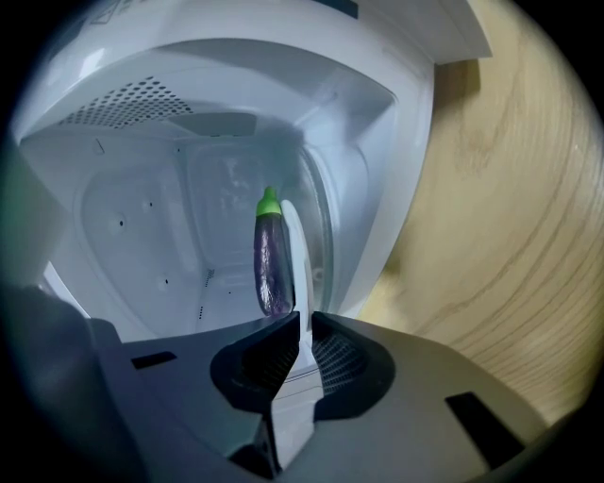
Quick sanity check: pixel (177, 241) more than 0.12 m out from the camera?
Yes
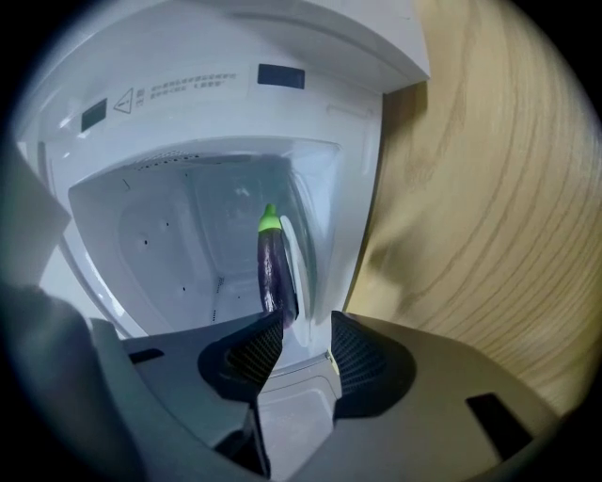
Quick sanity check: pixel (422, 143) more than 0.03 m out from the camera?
Yes
